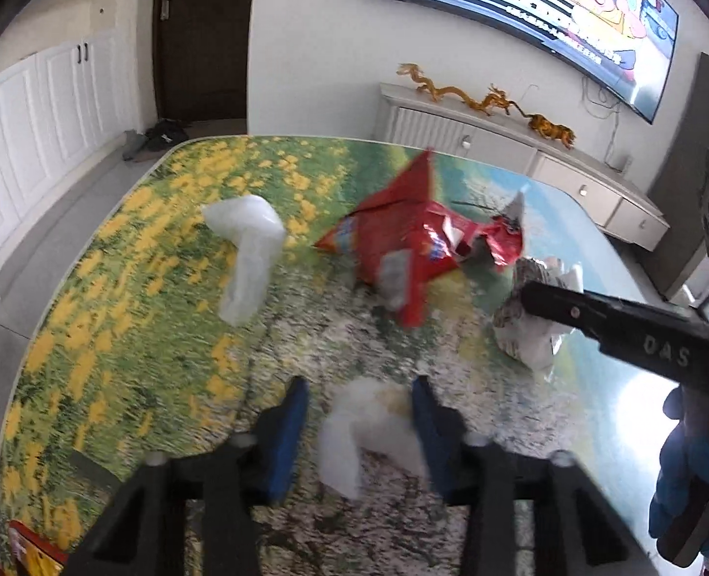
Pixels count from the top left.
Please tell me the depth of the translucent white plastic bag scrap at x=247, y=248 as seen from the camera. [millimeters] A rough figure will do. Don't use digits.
one hundred fifty-one millimetres
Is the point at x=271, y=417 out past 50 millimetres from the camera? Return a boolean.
true
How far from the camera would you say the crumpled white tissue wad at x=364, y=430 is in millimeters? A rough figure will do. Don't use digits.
one hundred sixteen millimetres
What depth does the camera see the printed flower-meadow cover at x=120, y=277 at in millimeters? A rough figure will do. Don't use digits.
one hundred fifty-nine millimetres
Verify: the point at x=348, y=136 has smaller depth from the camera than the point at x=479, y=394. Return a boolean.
false
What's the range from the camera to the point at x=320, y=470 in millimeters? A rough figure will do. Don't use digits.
one hundred six millimetres
